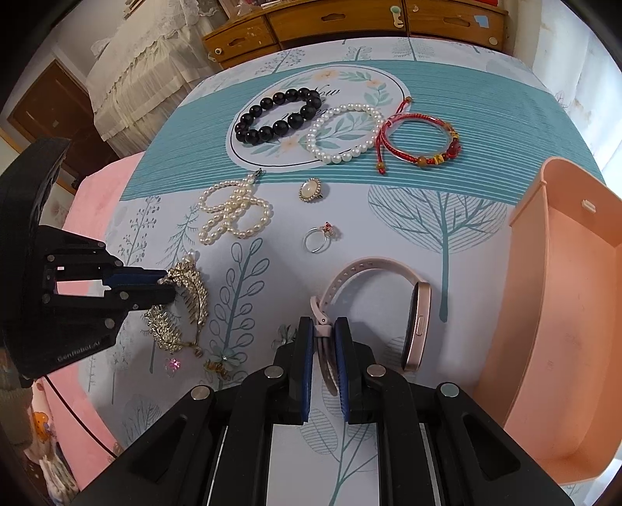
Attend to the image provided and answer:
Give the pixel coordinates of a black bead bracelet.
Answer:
[278, 115]

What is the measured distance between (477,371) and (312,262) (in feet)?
0.393

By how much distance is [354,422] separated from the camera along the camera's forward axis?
0.221 feet

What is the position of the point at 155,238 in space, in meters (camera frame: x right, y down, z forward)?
(-0.176, -0.032, 0.207)

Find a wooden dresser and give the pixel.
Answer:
[349, 19]

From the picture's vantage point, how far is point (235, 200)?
180 mm

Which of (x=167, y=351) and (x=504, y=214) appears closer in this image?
(x=504, y=214)

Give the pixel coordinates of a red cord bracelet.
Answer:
(420, 142)

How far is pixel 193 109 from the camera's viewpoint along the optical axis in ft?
1.012

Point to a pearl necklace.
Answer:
(231,211)

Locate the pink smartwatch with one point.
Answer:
(416, 327)

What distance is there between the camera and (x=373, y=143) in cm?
16.3

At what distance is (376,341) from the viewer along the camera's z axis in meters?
0.123

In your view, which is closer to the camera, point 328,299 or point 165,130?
point 328,299

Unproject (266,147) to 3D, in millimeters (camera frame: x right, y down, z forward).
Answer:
(-52, -113, 200)

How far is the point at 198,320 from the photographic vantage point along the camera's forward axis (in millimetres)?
158

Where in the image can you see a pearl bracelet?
(344, 132)

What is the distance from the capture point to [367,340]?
125 millimetres

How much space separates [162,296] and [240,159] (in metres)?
0.145

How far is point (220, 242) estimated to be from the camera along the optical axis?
0.579 feet

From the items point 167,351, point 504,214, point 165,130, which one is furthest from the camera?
point 165,130

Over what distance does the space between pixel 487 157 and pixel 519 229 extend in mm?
68

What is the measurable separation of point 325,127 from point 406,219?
0.119m
